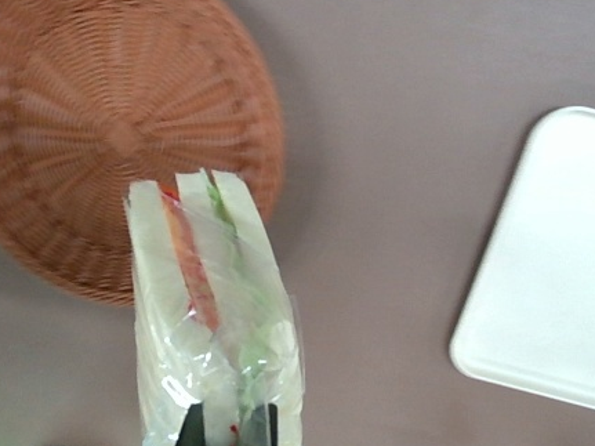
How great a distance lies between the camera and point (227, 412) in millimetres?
144

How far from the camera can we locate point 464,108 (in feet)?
1.502

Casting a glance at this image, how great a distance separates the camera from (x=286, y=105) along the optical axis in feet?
1.552

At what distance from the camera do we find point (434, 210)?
0.486 meters

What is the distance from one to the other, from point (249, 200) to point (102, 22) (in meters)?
0.337

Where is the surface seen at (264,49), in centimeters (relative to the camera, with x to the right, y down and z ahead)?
(-2.8, -14.7, 46.2)

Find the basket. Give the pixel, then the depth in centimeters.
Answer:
(87, 93), 47.8 centimeters

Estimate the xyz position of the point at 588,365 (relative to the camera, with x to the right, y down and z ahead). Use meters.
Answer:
(0.282, 0.138, 0.509)

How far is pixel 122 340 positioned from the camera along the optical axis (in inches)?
22.18

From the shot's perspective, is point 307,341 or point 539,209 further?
point 307,341

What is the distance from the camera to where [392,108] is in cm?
46.5

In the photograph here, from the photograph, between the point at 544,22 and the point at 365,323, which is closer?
the point at 544,22

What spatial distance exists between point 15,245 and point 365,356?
0.348m

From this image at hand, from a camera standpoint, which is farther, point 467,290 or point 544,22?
point 467,290

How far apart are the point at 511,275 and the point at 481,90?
170mm

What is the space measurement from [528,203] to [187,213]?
37.1 centimetres

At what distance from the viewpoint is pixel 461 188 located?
0.477 meters

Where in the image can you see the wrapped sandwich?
(214, 314)

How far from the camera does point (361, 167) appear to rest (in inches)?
18.99
